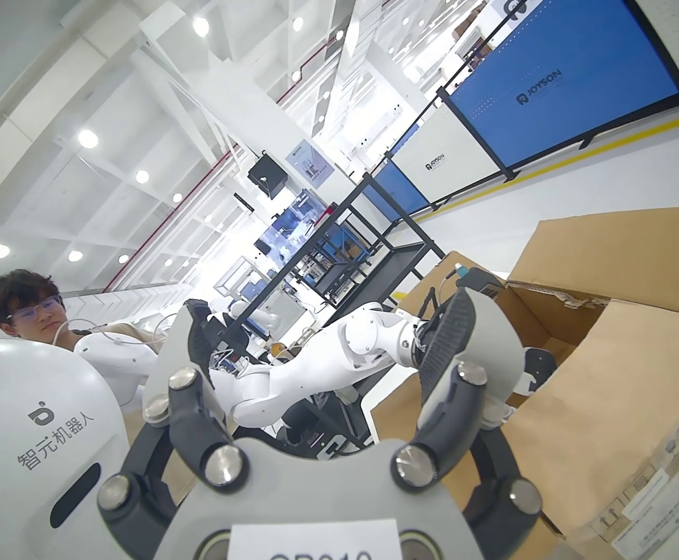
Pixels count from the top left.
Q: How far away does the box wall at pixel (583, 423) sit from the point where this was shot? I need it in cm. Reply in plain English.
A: Relative to the camera, the box wall at pixel (583, 423) sits at a depth of 23.2 cm.
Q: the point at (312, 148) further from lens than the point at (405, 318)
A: yes
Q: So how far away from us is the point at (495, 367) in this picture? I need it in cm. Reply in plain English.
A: In camera coordinates, the point at (495, 367) has a depth of 7.7 cm.
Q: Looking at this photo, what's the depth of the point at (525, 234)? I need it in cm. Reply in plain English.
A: Looking through the camera, the point at (525, 234) is about 181.5 cm away.
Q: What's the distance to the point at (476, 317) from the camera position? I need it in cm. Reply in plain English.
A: The scene depth at the point at (476, 317) is 8.3 cm.
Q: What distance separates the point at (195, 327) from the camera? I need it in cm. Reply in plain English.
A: Relative to the camera, the point at (195, 327) sits at a depth of 10.1 cm.
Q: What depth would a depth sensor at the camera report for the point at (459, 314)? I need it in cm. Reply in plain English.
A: The camera is separated from the point at (459, 314) by 9.1 cm.
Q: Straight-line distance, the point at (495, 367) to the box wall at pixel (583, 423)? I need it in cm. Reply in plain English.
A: distance from the point at (495, 367) to the box wall at pixel (583, 423) is roughly 26.7 cm
